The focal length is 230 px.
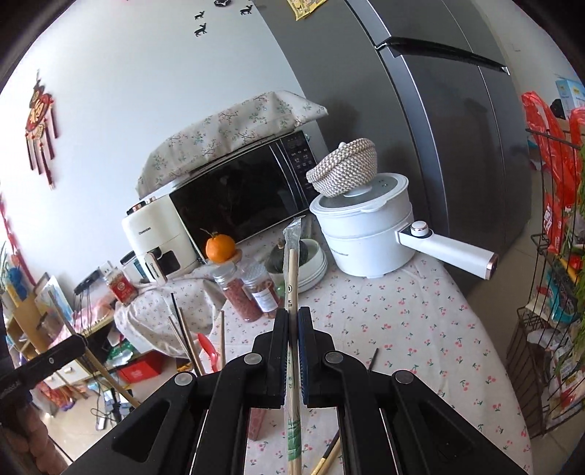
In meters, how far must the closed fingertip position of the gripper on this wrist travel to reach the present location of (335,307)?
0.35

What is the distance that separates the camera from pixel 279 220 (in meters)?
0.69

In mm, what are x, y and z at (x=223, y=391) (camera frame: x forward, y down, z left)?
(61, 43, 23)

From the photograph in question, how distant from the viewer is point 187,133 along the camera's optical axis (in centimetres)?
51.4

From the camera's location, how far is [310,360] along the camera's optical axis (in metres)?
0.08

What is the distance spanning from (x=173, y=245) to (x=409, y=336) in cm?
73.3

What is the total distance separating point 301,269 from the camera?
510 millimetres

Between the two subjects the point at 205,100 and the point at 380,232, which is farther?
the point at 205,100

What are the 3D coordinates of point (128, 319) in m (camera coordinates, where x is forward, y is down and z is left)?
(0.671, 0.237, 0.633)

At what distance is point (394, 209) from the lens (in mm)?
400

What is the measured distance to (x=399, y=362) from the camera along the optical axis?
296 mm

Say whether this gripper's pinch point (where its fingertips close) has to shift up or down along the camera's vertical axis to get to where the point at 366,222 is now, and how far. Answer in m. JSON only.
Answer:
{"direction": "up", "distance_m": 0.102}

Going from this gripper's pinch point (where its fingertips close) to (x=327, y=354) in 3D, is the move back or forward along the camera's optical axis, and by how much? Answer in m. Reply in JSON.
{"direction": "back", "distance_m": 0.048}

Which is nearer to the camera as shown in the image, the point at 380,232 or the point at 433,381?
the point at 433,381

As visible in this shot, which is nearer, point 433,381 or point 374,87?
point 433,381

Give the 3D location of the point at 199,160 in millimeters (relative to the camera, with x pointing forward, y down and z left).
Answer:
(543, -268, 262)

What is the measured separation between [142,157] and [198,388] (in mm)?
1067

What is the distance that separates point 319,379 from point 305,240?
540 mm

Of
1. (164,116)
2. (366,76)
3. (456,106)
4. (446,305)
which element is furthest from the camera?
(164,116)

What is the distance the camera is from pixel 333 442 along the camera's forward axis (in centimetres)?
22.3

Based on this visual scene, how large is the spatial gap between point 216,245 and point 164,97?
2.587ft

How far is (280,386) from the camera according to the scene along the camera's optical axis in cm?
6.9

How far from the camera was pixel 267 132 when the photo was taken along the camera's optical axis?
56.4 cm

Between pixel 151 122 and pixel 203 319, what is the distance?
877 mm

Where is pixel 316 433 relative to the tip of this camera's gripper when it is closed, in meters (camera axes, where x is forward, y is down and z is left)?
(0.118, 0.212, -0.030)

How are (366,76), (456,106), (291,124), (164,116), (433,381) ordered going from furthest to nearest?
(164,116) → (291,124) → (366,76) → (456,106) → (433,381)

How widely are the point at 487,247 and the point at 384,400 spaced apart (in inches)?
32.51
